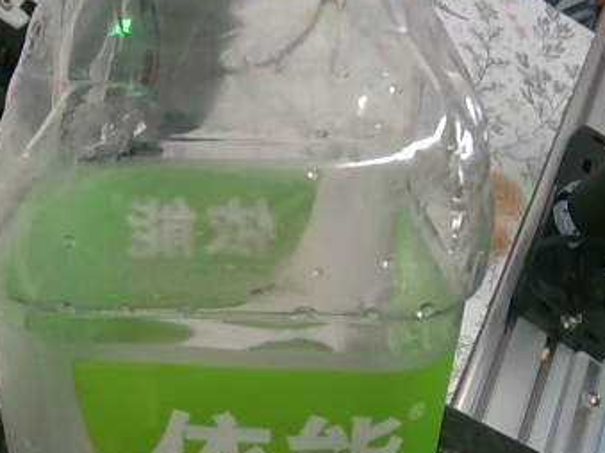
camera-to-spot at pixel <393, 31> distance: 8.1 centimetres.
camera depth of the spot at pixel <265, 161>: 7.2 centimetres.
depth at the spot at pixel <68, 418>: 7.5 centimetres.
